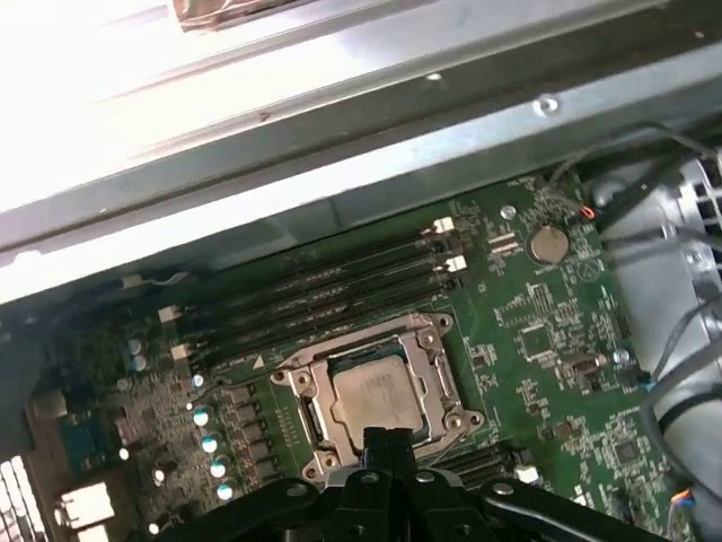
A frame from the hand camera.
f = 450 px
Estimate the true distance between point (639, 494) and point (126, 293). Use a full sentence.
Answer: distance from point (639, 494) to point (126, 293) is roughly 292 millimeters
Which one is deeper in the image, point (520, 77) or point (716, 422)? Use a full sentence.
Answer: Of the two, point (716, 422) and point (520, 77), the farther is point (716, 422).
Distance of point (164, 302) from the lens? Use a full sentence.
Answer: Point (164, 302) has a depth from the camera of 241 millimeters.
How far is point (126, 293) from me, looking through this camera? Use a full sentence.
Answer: The z-distance from the camera to point (126, 293) is 218 millimeters.
